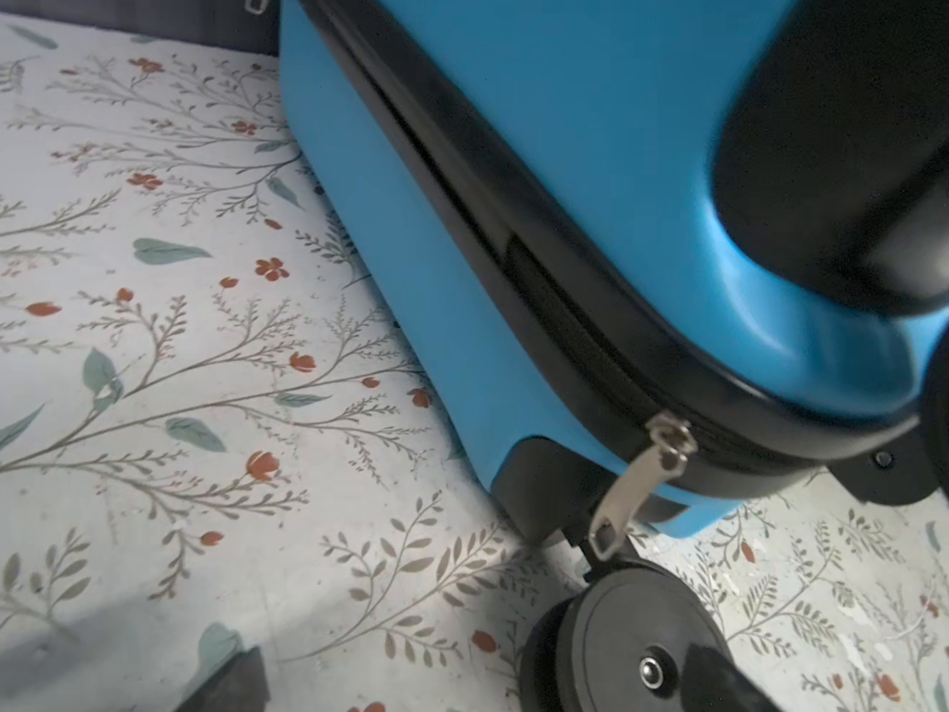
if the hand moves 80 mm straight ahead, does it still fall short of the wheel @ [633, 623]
No.
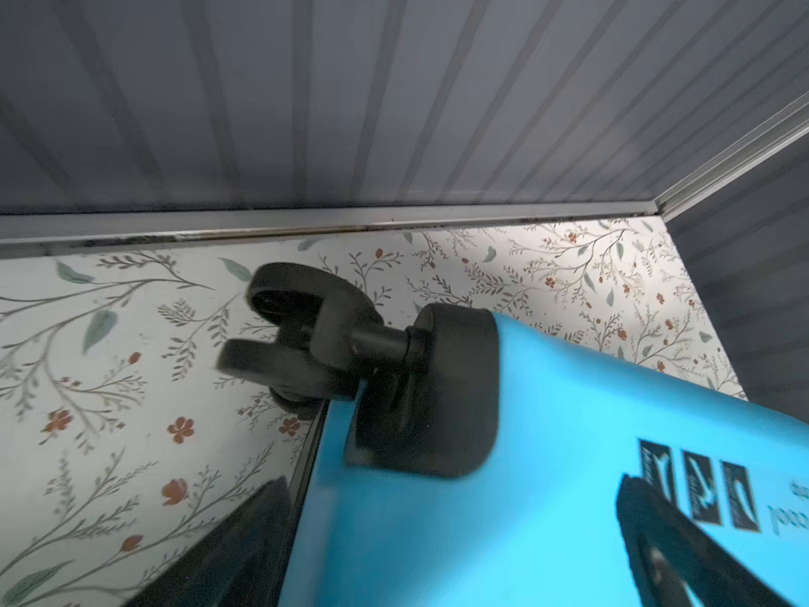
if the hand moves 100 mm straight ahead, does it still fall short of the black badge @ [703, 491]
No.
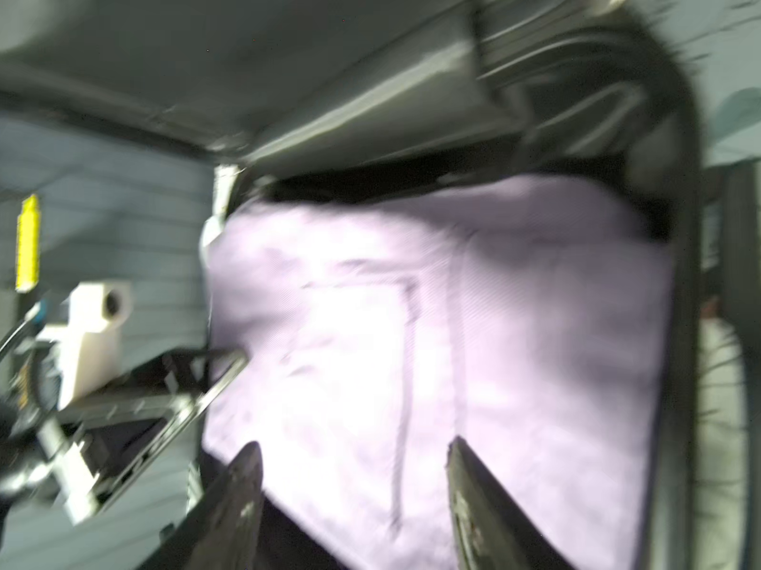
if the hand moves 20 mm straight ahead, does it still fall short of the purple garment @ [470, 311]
Yes.
